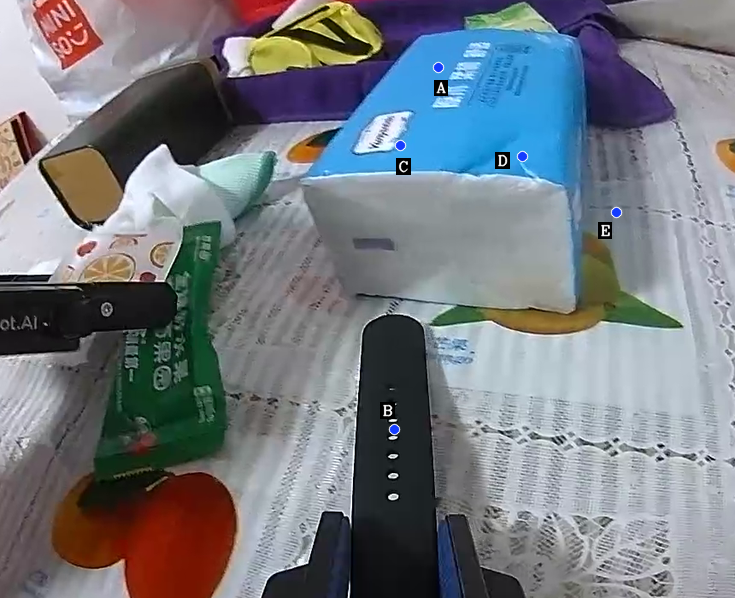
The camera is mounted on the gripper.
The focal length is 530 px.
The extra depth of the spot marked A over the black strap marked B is 7.5 cm.
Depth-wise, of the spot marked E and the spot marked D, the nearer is the spot marked D.
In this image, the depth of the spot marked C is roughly 17.0 cm.
